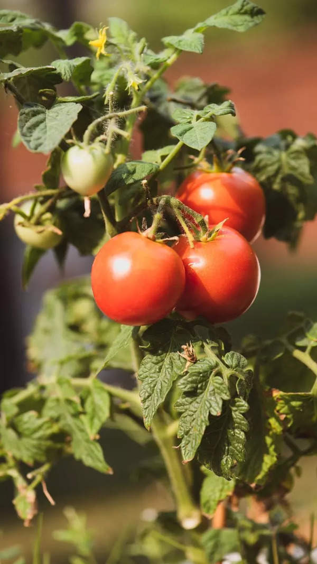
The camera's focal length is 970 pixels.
**will need to grip the green stem seen at (171, 461), how wide is it
A rough figure will do. Reply in plain English.**
roughly 9 millimeters

**I'm wondering whether the tomato cluster seen at (184, 264) is less wide than 60 millimeters. (Y/N)**
N

**Width across the red tomato with highlight seen at (217, 277), please. A rough figure will do. Reply in plain English.**
That'd be about 45 millimeters.

